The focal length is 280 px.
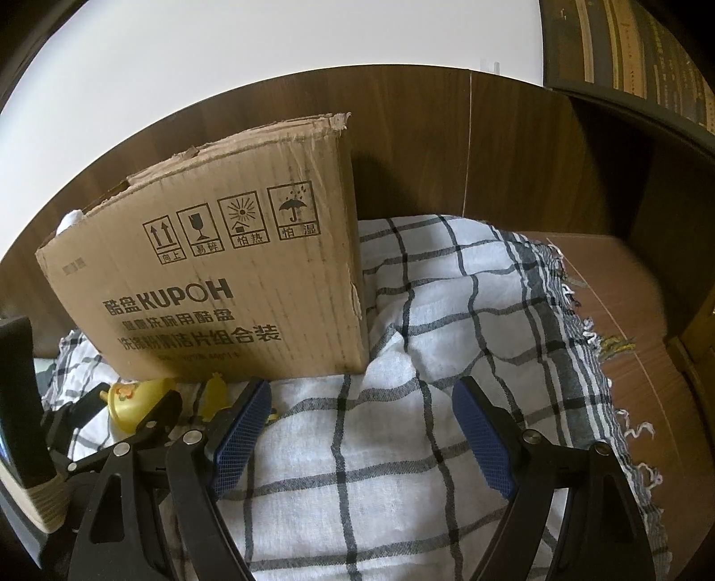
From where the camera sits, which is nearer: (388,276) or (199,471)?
(199,471)

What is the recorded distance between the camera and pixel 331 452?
148 mm

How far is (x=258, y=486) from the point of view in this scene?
0.438ft

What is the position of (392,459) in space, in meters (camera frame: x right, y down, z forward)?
(0.018, 0.088, 0.141)

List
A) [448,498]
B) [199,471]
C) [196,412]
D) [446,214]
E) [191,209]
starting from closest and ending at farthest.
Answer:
[199,471], [191,209], [448,498], [196,412], [446,214]

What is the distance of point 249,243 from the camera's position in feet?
0.356

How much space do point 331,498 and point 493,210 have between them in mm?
353

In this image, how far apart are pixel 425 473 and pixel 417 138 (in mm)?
299

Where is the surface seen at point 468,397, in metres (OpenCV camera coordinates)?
(0.041, 0.034, 0.095)

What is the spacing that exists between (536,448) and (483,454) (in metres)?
0.020

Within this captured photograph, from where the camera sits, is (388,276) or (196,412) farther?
(388,276)

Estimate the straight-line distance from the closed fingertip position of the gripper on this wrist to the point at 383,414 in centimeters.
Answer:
4.3

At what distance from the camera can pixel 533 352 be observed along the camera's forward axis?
17.8cm

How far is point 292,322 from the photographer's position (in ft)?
0.471

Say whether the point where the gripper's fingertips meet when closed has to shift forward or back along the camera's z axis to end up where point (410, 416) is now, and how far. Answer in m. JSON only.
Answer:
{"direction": "forward", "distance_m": 0.026}

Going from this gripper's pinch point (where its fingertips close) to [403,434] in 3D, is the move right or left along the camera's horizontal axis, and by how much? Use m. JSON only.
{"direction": "right", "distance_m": 0.024}

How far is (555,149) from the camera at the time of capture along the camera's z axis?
248mm

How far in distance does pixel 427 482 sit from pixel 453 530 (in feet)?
0.112

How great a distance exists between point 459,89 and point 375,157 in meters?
0.125

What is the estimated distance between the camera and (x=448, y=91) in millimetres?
212

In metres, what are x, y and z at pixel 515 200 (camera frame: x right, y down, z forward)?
(0.205, -0.141, 0.304)

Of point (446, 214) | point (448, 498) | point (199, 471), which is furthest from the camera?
point (446, 214)

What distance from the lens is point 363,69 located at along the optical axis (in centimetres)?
19.5

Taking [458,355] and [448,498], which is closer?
[448,498]

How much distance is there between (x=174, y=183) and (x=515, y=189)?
0.358m

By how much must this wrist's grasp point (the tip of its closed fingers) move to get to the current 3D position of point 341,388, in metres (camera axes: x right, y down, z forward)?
(-0.014, 0.017, 0.047)

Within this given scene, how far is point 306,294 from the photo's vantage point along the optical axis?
131mm
